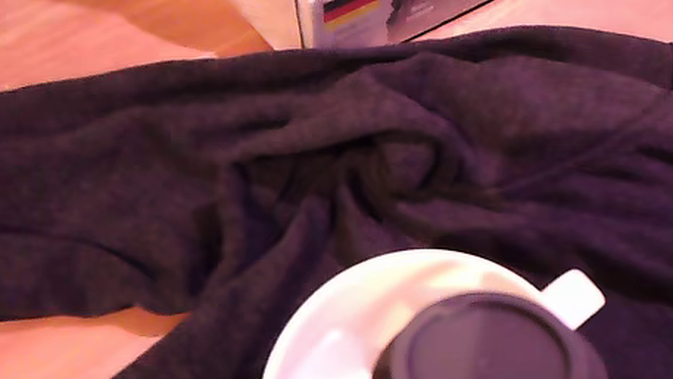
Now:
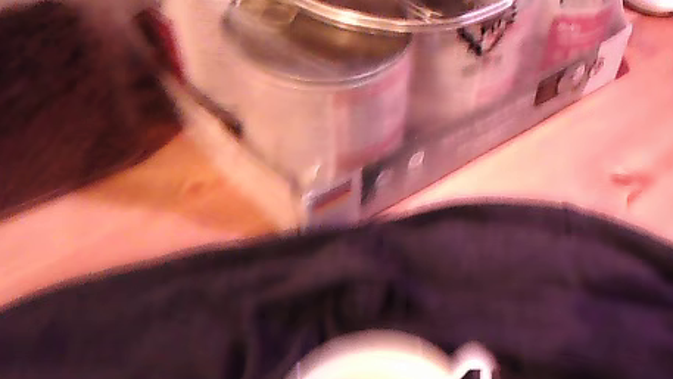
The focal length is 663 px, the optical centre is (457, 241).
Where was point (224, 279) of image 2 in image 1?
[191, 116]
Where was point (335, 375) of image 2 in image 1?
[367, 286]
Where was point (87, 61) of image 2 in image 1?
out of view
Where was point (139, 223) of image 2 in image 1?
[68, 24]
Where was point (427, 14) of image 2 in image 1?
out of view
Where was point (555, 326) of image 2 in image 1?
[657, 218]
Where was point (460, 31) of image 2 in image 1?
out of view
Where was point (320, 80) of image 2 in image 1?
out of view
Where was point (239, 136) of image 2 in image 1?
out of view
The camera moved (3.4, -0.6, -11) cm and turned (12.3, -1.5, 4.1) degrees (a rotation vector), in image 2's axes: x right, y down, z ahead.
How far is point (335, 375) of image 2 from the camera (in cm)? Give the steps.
In image 1: (367, 286)
Lens distortion: small
Corrected for the turn = (367, 286) rotated by (-12.3, 1.5, -4.1) degrees = (390, 439)
Parallax in y = 439 - 375 = 64 px
Pixels from centre = 439 - 241 = 198 px
Depth = (focal length × move down - pixels from centre × move ahead) / parallax = (663 × (-0.6) - 198 × (-11)) / 64 = (-397.8 - (-2178)) / 64 = 1780.2 / 64 = 27.8 cm
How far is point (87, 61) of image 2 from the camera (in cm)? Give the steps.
In image 1: out of view, so can't triangulate
Depth ≈ 38.4 cm
